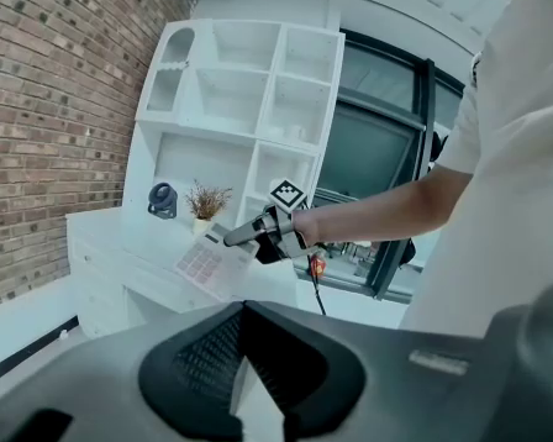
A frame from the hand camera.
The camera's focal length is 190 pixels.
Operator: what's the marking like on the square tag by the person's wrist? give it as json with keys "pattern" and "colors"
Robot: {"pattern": "blocky fiducial-style marker", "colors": ["black", "white"]}
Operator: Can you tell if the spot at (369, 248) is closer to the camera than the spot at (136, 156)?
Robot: No.
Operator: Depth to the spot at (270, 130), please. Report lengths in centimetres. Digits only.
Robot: 101.1
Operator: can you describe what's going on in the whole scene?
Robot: someone in a white top is reaching out over a white desk with a device strapped to their hand. the desk has a tall shelf unit on it and stands between a brick wall and a dark-framed window. the view is tilted, with black gripper jaws at the bottom.
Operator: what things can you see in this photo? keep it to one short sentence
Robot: a white desk with shelves, a potted dried plant, a calculator, a dark round object, a person's arm with a device on the hand, a brick wall and a window.
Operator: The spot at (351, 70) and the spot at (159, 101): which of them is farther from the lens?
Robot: spot at (351, 70)
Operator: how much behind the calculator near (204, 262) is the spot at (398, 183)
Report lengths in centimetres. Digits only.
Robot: 122.3
